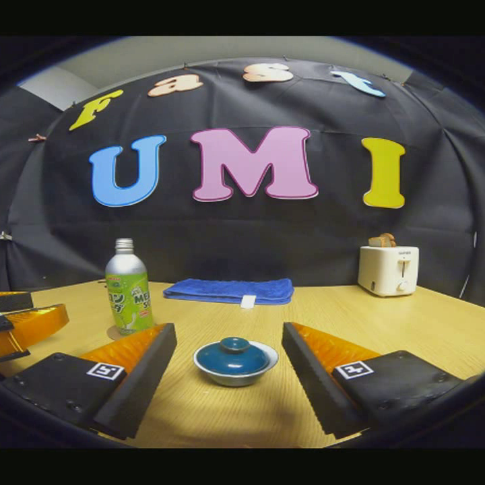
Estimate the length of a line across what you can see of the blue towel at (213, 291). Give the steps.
Physical span ≈ 37.5 cm
Edges: (164, 292), (293, 291)
Span in the image = √((293 - 164)² + (292 - 291)²) = 129 px
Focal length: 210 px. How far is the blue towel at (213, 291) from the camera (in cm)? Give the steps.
Depth = focal length · physical span / span in the image = 210 · 37.5 / 129 = 61.0 cm
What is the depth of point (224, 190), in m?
0.63
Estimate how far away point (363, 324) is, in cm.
32.7
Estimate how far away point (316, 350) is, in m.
0.10
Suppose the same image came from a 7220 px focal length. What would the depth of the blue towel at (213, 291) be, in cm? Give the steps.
Depth = focal length · physical span / span in the image = 7220 · 37.5 / 129 = 2098.8 cm
